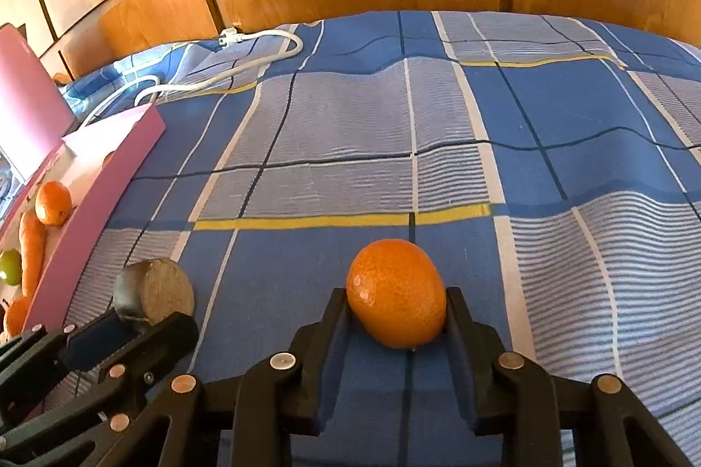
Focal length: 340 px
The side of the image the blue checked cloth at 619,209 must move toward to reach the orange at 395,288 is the left.
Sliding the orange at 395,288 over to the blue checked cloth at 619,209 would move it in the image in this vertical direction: up.
